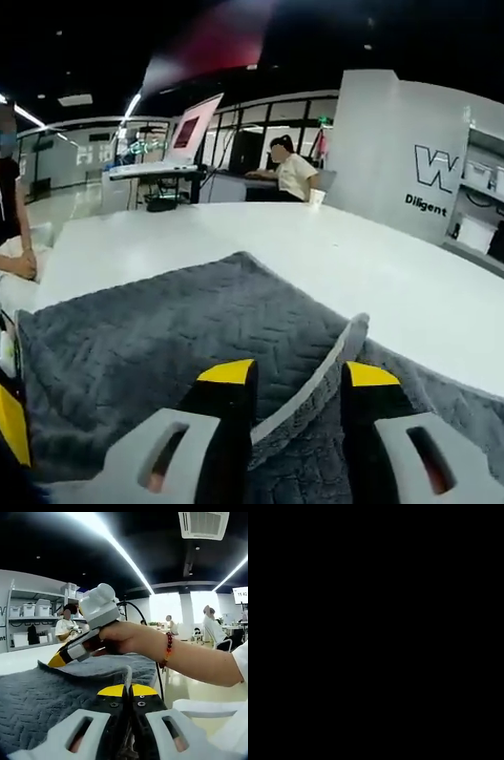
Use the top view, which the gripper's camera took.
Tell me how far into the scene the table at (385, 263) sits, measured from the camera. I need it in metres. About 0.426 metres.
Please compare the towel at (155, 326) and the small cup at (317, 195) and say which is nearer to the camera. It's the towel.
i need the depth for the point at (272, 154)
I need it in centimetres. The point at (272, 154) sits about 224.4 centimetres away.
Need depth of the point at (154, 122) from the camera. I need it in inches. Maybe 191.1 inches.
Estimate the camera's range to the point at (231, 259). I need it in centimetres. Roughly 31.8 centimetres from the viewpoint.
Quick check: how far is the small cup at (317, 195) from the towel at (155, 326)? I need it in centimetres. Estimated: 91.2 centimetres.
